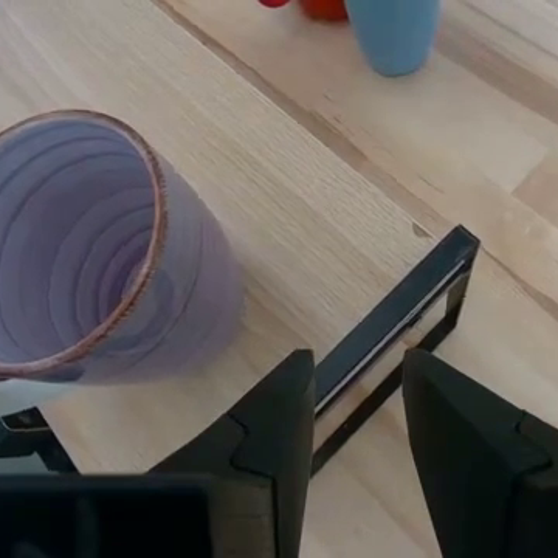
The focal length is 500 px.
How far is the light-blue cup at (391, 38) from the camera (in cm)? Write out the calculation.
Actual size ≈ 6.1 cm
Edges: (357, 38), (433, 38)
Apparent size = 433 - 357 = 76 px
Distance = focal length * actual size / apparent size = 500 * 6.1 / 76 = 40.1 cm
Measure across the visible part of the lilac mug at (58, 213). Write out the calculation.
Actual size ≈ 9.0 cm
Edges: (35, 118), (100, 383)
Apparent size = sqrt((100 - 35)^2 + (383 - 118)^2) = 273 px
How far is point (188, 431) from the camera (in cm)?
22.9
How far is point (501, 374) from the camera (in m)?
0.345
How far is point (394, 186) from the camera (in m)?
0.401
